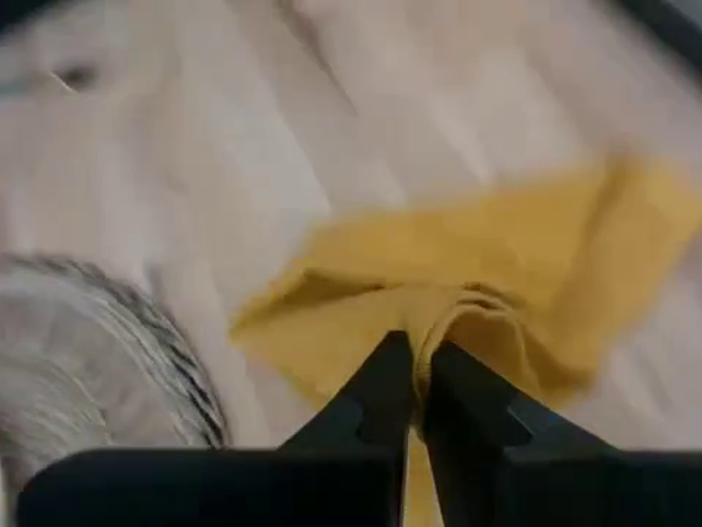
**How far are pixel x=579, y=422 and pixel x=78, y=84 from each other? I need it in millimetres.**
I'd say 462 millimetres.

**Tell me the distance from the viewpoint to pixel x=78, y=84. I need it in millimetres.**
Roughly 419 millimetres.

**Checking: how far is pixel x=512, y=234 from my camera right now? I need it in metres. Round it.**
Roughly 0.26 metres from the viewpoint.

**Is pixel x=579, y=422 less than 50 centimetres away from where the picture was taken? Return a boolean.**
true

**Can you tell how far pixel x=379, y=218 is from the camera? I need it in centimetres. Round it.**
I'd say 29 centimetres.

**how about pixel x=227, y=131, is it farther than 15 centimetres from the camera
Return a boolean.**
true

